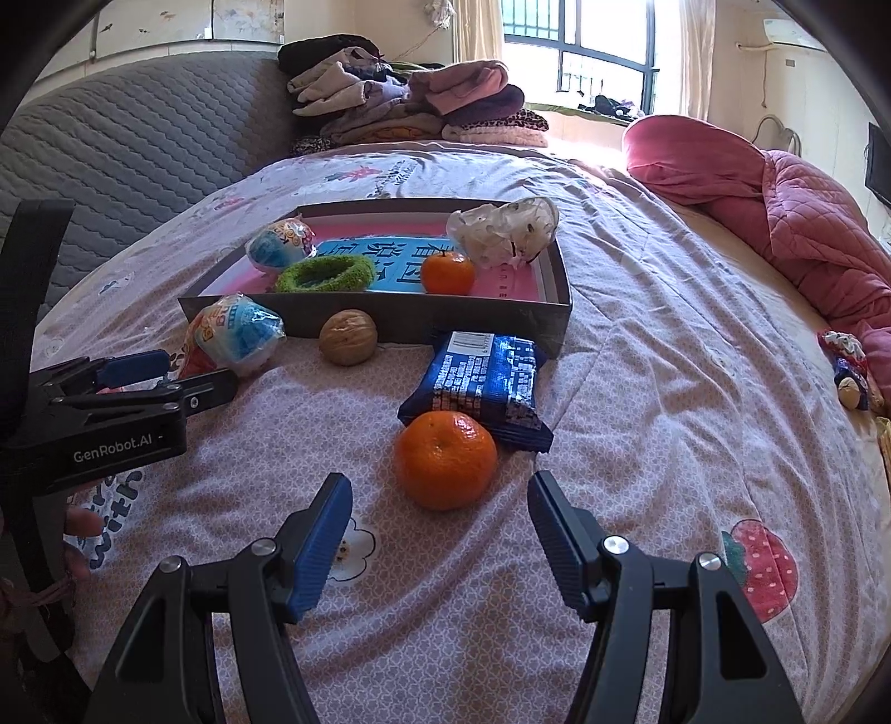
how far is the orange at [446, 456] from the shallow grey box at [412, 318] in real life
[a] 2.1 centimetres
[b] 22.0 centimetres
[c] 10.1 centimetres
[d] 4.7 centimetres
c
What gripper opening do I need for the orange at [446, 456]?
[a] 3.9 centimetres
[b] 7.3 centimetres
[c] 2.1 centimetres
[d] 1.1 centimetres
a
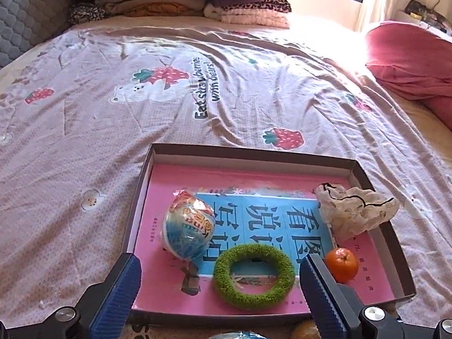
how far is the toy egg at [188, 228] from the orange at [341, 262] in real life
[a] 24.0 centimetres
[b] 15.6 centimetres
b
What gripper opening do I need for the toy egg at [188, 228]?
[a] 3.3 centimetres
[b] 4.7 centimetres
b
